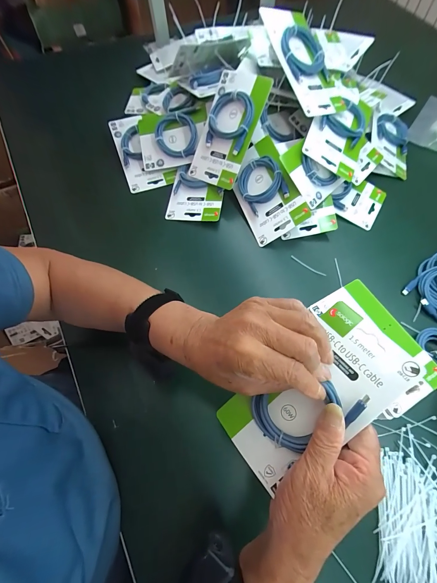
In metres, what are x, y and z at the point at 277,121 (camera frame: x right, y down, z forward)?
(0.115, -0.315, 0.520)

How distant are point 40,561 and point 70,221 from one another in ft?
1.704

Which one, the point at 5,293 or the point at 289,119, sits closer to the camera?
the point at 5,293

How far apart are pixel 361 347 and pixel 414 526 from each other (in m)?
0.234

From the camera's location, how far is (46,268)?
13.43 inches

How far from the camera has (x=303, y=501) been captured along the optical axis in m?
0.187

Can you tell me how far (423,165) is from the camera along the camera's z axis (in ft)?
1.807

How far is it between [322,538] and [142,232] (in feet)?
1.715

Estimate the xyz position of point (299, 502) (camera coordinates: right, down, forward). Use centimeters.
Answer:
(6.4, 16.4, 18.7)

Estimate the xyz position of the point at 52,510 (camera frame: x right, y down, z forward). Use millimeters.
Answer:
(-130, 174, 205)

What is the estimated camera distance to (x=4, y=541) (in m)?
0.163

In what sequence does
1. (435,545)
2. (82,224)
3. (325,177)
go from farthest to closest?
(82,224), (325,177), (435,545)

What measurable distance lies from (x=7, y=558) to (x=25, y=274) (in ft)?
0.816

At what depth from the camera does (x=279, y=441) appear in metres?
0.227

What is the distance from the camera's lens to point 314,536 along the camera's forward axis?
0.590 feet

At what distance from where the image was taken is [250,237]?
1.569 feet

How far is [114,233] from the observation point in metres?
0.556

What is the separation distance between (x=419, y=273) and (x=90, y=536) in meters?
0.563

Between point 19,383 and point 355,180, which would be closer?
point 19,383

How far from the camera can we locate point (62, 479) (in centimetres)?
23.3

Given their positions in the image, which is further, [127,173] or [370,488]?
[127,173]

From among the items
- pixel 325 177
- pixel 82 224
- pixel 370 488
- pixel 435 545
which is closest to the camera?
pixel 370 488

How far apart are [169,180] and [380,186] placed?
16.54 inches
